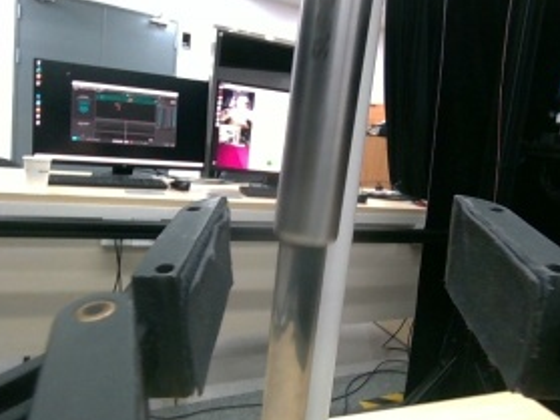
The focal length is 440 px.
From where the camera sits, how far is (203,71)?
13.735ft

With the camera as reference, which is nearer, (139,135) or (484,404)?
(484,404)

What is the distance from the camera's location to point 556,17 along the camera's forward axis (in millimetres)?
1226

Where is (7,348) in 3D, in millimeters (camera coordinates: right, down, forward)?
(-778, 395, 1276)

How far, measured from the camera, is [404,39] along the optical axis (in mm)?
1993

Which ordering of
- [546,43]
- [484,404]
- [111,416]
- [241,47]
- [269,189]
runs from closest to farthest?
[111,416], [484,404], [546,43], [269,189], [241,47]

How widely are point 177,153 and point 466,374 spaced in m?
1.287

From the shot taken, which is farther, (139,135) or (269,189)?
(269,189)

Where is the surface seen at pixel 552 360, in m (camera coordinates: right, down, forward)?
(0.045, 0.025, 0.069)

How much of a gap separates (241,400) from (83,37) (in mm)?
3364

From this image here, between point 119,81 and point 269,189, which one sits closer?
point 119,81

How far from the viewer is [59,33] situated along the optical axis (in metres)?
3.646

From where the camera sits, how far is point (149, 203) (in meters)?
1.328

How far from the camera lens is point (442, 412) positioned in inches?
21.63

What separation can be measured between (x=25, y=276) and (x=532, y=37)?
1.615 metres

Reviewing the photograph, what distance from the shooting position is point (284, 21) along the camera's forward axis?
14.466ft

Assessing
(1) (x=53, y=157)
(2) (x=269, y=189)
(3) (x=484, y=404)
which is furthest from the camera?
(2) (x=269, y=189)

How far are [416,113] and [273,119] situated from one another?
0.698 metres

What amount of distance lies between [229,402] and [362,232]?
878 millimetres

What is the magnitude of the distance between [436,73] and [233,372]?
1316 millimetres

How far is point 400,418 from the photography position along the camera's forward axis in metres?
0.530

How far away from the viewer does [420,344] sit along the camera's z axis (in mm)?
1432

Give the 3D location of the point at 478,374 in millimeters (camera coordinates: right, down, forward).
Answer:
(645, 534, 1389)
